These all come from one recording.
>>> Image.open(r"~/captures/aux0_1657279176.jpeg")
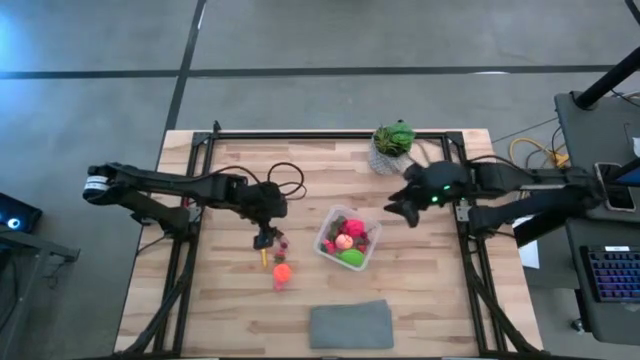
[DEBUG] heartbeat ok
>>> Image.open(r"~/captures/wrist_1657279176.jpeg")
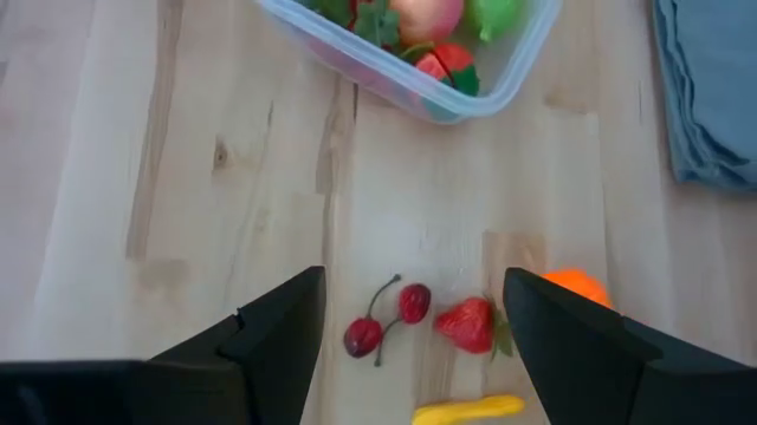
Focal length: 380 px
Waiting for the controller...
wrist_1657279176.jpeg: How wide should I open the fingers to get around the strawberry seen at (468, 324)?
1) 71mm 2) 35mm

2

